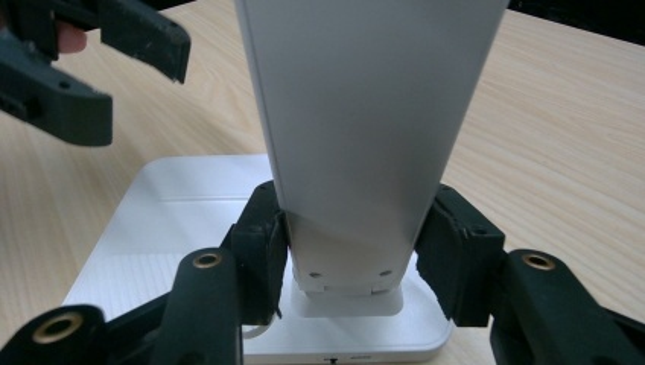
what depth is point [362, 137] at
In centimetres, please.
6.1 centimetres
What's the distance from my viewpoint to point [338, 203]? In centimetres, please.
7.6 centimetres
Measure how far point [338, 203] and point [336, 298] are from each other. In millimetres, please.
71 millimetres
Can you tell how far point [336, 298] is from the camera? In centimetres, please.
13.3 centimetres
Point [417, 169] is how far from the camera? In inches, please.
2.6 inches
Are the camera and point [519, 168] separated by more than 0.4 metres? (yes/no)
no
